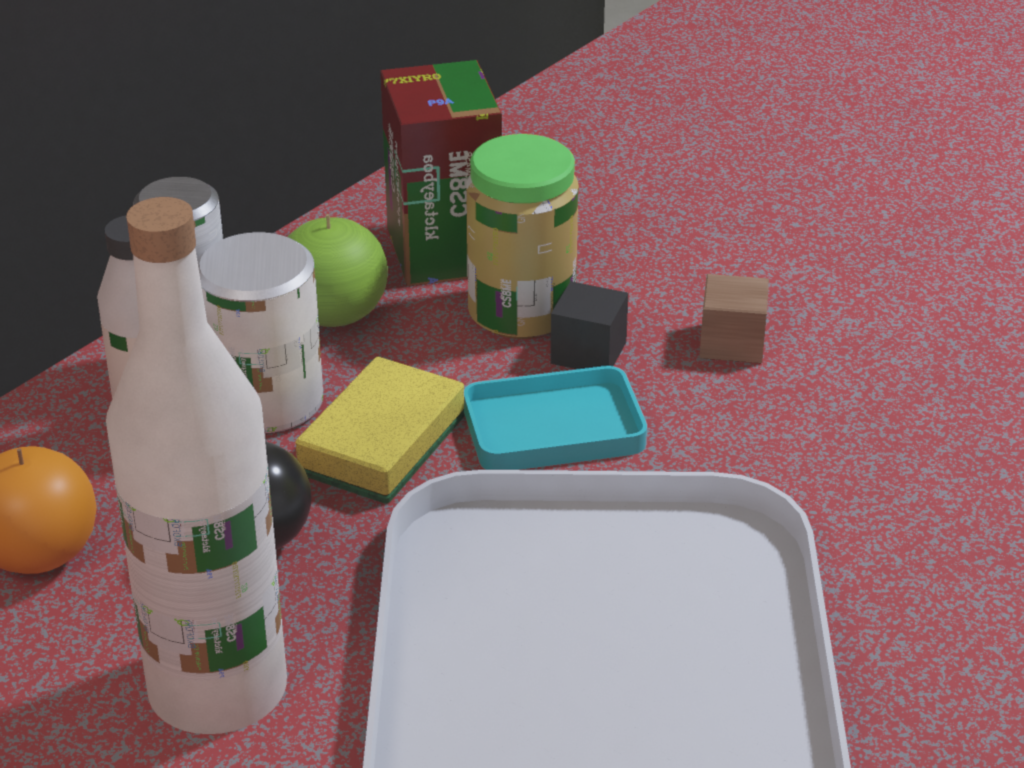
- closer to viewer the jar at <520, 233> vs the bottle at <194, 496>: bottle
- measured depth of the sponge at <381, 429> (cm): 123
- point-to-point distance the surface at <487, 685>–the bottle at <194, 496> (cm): 22
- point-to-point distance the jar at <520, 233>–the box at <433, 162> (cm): 9
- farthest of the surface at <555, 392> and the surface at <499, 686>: surface at <555, 392>
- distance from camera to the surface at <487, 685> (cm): 109
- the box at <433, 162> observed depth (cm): 135
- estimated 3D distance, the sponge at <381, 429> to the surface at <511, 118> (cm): 45
